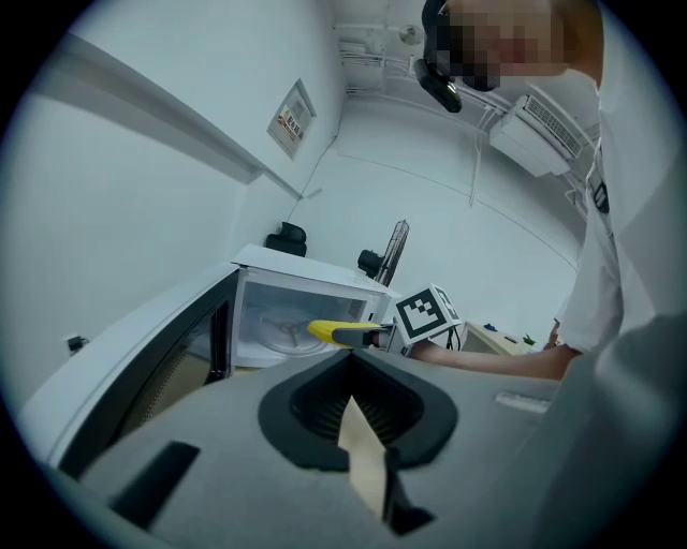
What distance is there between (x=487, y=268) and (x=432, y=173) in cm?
125.4

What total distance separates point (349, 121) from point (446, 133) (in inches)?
46.70

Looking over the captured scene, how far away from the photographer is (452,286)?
5.204 feet

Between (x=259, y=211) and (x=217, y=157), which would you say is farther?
(x=259, y=211)

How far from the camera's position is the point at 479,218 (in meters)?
1.481

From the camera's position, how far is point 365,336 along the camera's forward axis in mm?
230

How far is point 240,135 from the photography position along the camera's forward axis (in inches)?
25.81

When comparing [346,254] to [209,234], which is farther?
[346,254]

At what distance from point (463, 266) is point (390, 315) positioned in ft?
5.365

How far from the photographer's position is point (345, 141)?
1605 mm

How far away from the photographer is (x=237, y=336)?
0.275 m

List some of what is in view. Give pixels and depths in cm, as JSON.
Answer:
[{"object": "fan", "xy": [393, 251], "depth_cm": 119.9}, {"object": "yellow corn cob", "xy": [325, 331], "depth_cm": 28.8}]

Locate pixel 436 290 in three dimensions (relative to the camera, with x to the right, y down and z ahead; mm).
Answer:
(121, 26, 203)

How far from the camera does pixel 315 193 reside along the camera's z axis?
1693mm

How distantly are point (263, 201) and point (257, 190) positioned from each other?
11.2 centimetres

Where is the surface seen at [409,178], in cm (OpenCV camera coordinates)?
(67.4, -100.0, 155.1)

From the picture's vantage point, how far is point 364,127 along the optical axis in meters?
1.550

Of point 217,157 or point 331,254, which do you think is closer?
point 217,157
